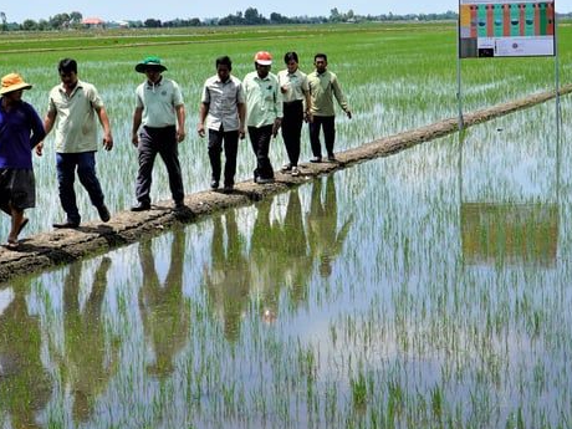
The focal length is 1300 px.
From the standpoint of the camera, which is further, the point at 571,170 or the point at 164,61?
the point at 164,61

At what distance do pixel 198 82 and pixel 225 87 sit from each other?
1600cm

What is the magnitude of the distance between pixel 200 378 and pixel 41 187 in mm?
6796

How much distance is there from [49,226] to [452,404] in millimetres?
5384

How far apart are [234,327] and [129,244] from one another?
2834 mm

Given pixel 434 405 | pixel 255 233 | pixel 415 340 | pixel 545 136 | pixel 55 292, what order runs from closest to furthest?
pixel 434 405 < pixel 415 340 < pixel 55 292 < pixel 255 233 < pixel 545 136

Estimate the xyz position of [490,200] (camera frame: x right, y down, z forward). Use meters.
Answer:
(1.67, -0.11, 10.63)

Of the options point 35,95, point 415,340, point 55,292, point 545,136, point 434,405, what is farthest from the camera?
point 35,95

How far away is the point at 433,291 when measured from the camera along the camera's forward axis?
7252 mm

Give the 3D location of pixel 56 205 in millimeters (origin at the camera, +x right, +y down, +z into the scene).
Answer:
(-1939, -74, 10907)

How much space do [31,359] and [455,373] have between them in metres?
2.01

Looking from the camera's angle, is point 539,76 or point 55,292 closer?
point 55,292

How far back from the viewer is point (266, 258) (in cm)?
862

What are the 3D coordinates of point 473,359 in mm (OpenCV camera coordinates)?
(831, 647, 5778)

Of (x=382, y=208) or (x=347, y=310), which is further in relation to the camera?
(x=382, y=208)

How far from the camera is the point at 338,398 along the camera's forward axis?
17.3ft

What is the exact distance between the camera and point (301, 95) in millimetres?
12467

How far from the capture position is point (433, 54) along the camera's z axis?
40.6 m

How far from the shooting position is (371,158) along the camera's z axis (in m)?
14.0

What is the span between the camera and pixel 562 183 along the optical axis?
37.6ft

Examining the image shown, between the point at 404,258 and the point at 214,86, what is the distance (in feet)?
10.00

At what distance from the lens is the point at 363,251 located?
28.4 feet

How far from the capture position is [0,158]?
27.2 ft
